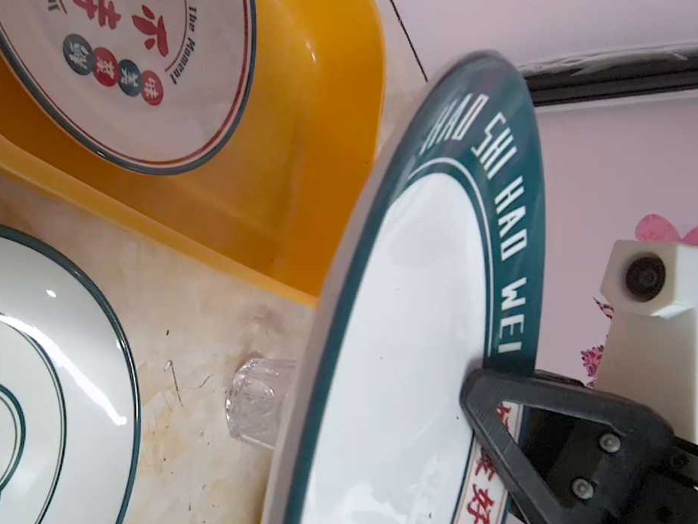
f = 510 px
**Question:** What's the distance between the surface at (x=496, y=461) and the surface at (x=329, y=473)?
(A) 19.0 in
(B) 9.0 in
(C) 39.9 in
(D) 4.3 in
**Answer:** (D) 4.3 in

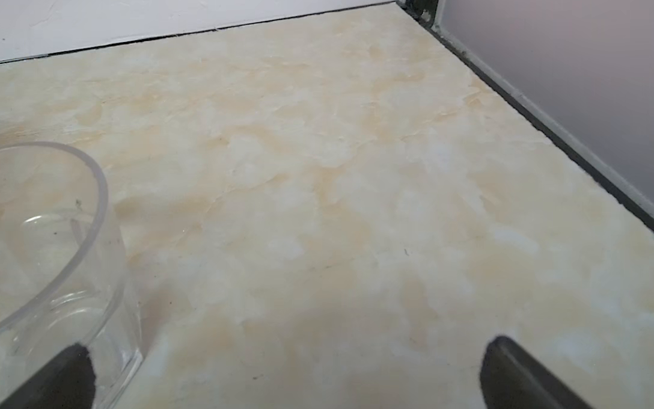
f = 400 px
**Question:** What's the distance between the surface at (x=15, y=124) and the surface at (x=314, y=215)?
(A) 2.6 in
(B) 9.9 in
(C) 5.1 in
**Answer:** (B) 9.9 in

